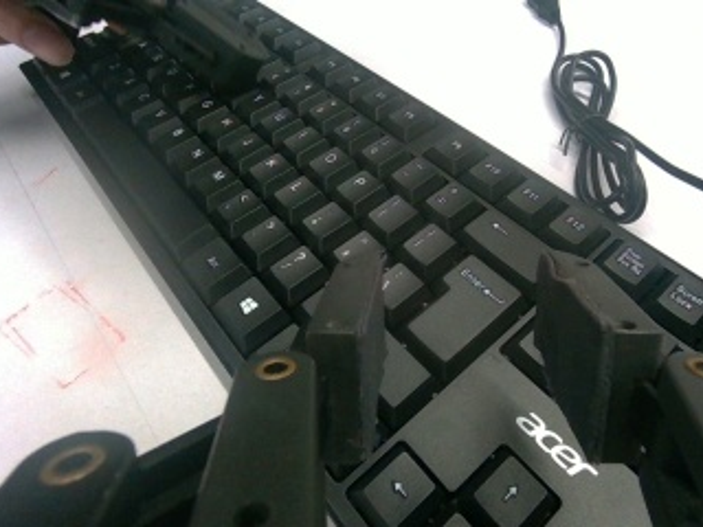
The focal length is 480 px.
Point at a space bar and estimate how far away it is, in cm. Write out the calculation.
Position in the image: (185, 231)
Endpoints: (123, 190), (158, 164)
Size in pixels = √((158 − 123)² + (190 − 164)²) = 44 px
Actual size ≈ 1.7 cm
Distance = focal length × actual size ÷ size in pixels = 480 × 1.7 ÷ 44 = 18.5 cm
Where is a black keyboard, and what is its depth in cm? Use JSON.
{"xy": [277, 170], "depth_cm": 18.5}
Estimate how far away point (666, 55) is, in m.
0.268
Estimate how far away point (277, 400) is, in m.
0.064
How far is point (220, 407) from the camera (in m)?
0.150
